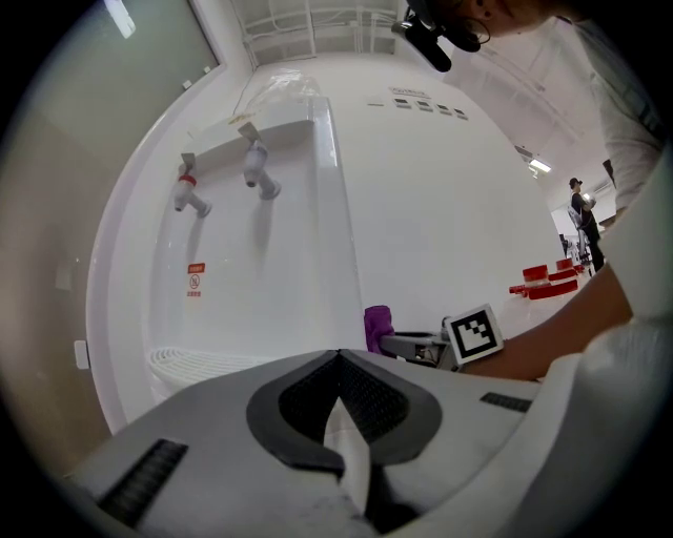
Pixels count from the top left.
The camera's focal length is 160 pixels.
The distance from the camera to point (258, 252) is 16.8 cm.
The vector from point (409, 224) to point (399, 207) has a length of 6.5 cm.
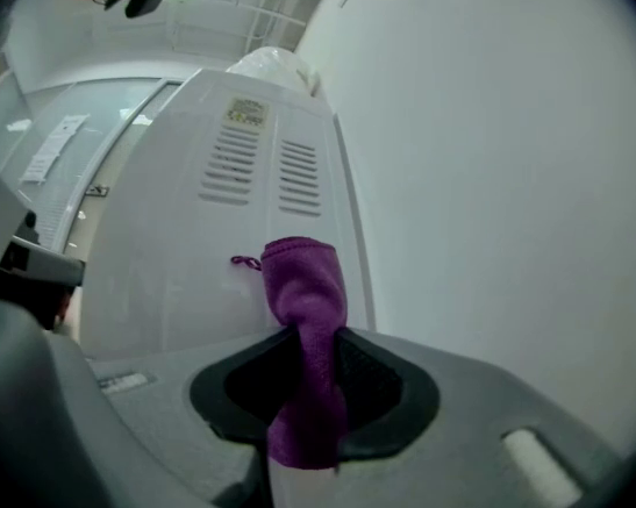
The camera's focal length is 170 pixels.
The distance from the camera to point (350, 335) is 9.1 cm.
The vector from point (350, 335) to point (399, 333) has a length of 10.7 cm.
